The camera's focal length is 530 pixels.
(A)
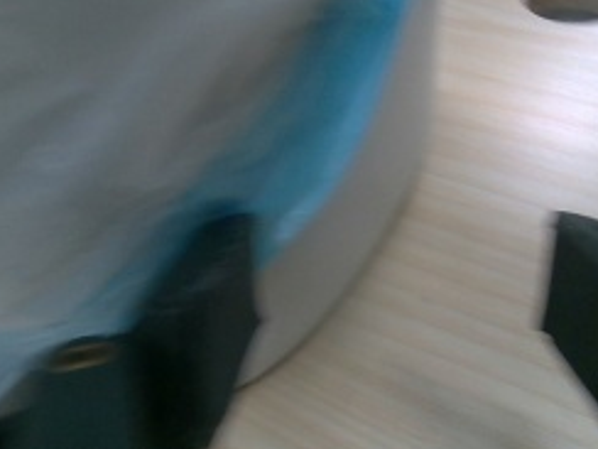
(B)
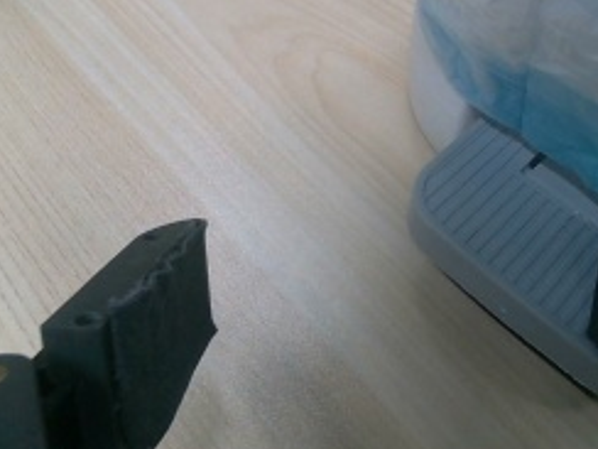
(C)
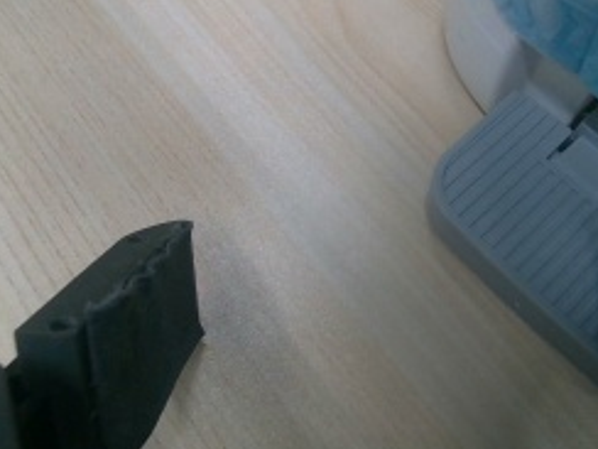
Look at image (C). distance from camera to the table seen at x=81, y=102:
5.2 inches.
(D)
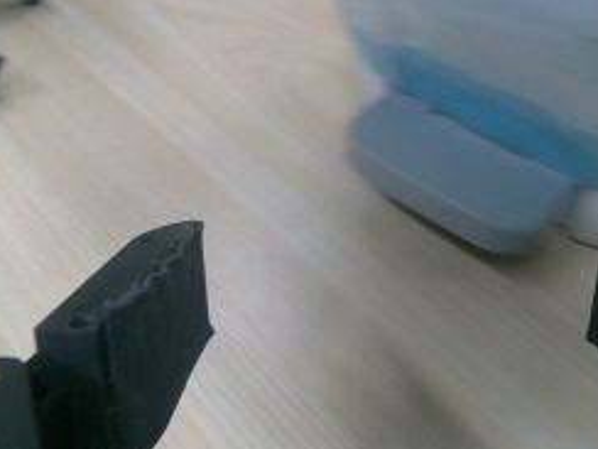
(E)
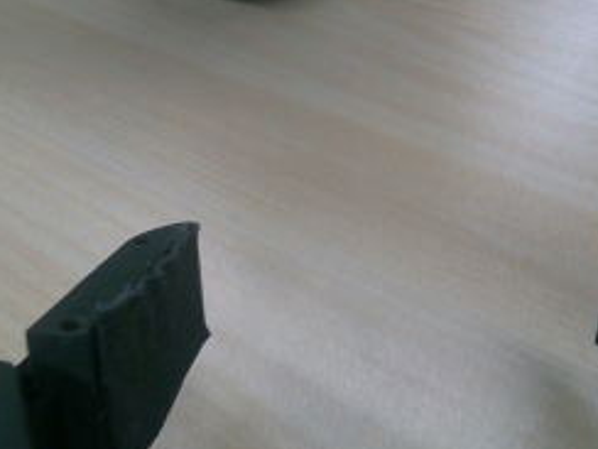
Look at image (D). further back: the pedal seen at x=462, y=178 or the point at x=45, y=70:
The point at x=45, y=70.
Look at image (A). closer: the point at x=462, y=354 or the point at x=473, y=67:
The point at x=462, y=354.
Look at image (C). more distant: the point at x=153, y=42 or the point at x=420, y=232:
The point at x=153, y=42.
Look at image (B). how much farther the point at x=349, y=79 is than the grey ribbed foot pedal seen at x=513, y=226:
2.5 inches.
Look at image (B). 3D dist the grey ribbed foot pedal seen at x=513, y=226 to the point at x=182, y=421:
3.2 inches.
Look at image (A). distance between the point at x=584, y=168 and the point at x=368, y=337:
4.0 inches.
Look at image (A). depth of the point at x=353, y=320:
6.3 inches.
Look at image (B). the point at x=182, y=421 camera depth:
4.4 inches.
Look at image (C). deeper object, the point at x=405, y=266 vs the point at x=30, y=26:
The point at x=30, y=26.
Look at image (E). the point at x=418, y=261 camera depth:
5.3 inches.
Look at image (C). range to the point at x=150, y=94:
5.2 inches.
